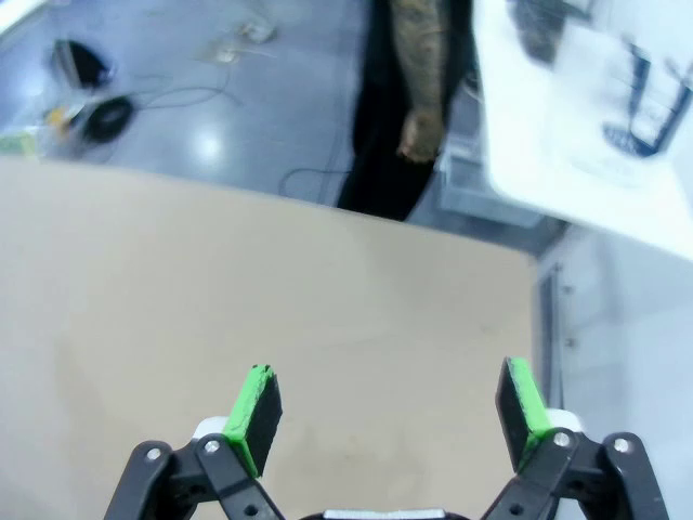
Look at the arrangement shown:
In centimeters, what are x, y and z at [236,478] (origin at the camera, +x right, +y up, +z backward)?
(-2.3, -4.5, -7.6)

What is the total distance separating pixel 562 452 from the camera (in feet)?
0.235

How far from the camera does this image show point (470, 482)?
1.179ft

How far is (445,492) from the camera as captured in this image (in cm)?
35.3

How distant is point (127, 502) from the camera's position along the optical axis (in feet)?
0.212

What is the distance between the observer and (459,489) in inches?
13.98

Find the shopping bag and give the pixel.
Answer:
(649, 120)

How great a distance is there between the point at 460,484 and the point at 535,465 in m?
0.350

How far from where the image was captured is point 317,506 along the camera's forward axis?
13.22 inches

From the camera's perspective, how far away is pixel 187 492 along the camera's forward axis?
3.25 inches

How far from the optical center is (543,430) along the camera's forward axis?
8.4cm

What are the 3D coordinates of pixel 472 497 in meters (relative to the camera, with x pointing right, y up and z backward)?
(0.139, -0.237, -0.352)
